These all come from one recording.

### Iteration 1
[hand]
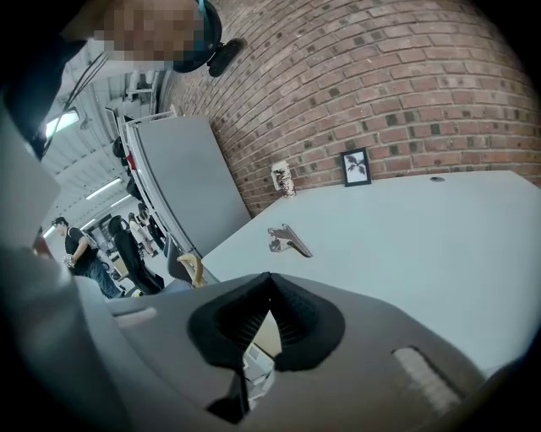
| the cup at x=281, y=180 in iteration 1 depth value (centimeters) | 61.6 |

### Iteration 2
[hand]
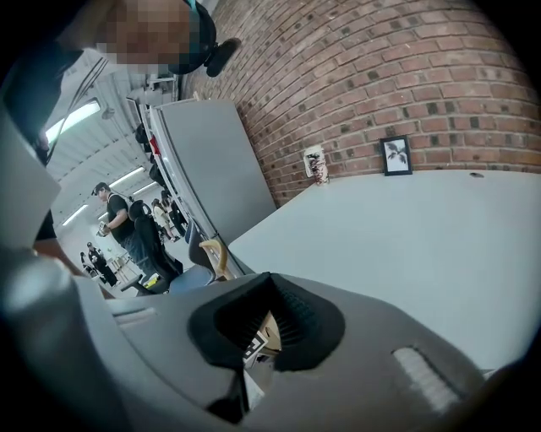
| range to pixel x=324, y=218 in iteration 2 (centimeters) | 33.6 |
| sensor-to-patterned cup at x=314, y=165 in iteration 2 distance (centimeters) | 54.7 |
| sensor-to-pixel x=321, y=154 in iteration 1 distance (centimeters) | 54.4 |
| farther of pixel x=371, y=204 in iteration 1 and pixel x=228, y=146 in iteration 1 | pixel x=228, y=146 in iteration 1 |
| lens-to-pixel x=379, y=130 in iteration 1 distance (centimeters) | 35.1 |
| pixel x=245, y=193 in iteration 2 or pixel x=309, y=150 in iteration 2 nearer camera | pixel x=309, y=150 in iteration 2 |
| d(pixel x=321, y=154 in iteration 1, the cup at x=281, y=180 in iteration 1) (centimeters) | 22.4 |
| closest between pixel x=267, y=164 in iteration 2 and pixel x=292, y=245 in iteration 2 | pixel x=292, y=245 in iteration 2 |
